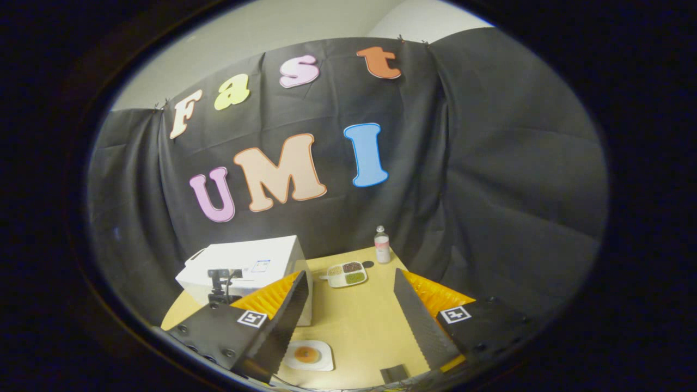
(1) Find a wooden table and give the pixel.
Solution: (359, 321)
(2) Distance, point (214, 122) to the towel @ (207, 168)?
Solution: I can't see the towel here.
(3) Find the small bottle. Give the pixel, then the depth in cm.
Solution: (382, 245), 65.7 cm
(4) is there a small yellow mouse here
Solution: No.
